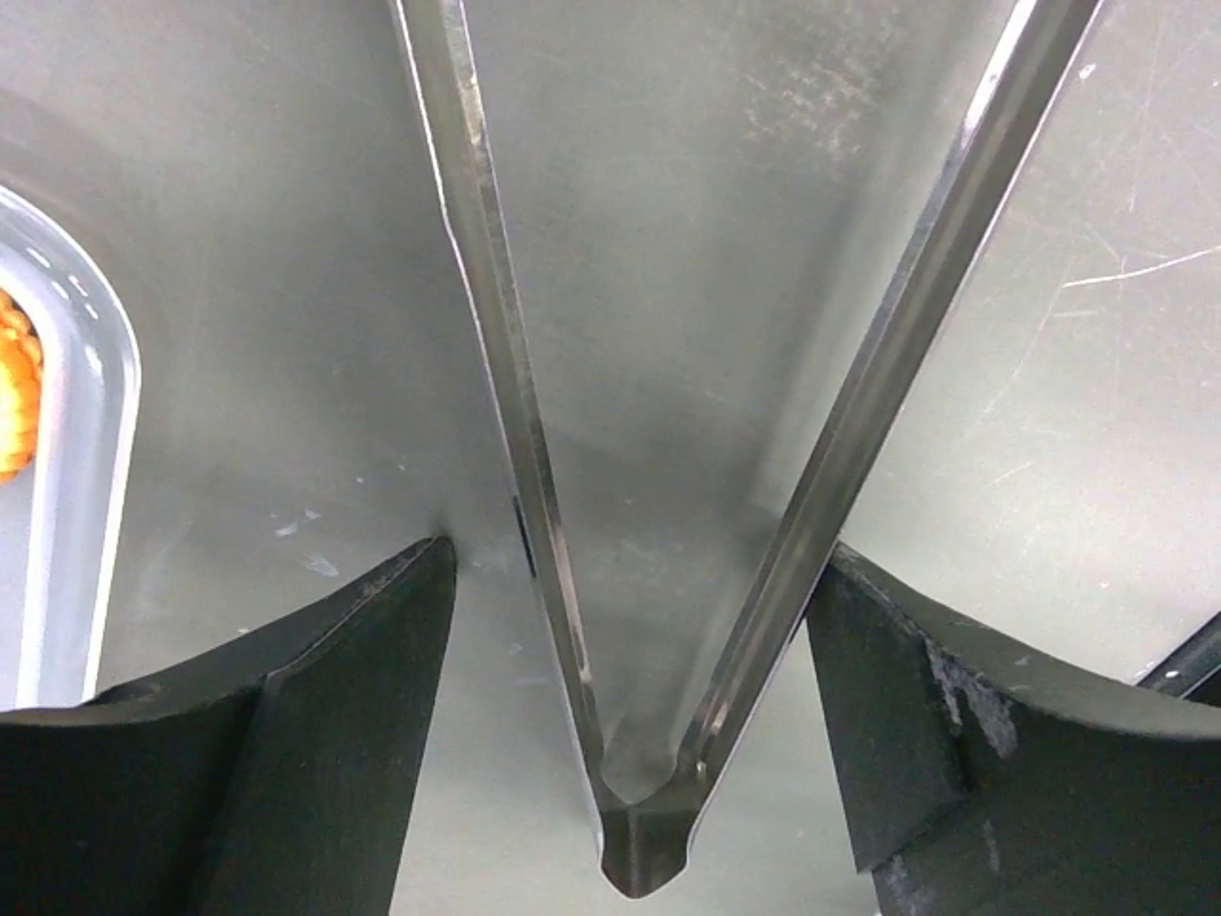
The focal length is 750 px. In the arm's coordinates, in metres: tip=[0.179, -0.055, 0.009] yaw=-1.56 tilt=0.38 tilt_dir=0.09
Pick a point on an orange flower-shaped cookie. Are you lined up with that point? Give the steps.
Orange flower-shaped cookie: at (20, 342)
Where the gripper would land: (625, 551)
Gap right in the image ≈ -0.098 m
Gap up in the image ≈ 0.048 m
Image right, in the arm's axes = (cos(yaw), sin(yaw)) = (cos(-1.56), sin(-1.56)) = (0.011, -1.000)
Image up, in the arm's axes = (-sin(yaw), cos(yaw)) = (1.000, 0.011)
Move = gap right × image right + gap up × image up = -0.098 × (0.011, -1.000) + 0.048 × (1.000, 0.011) = (0.047, 0.099) m
New position = tip + move = (0.179, -0.055) + (0.047, 0.099) = (0.226, 0.044) m
Distance to move = √(0.047² + 0.099²) = 0.110 m
Lined up (within 0.02 m)? 0.110 ≥ 0.02, so no
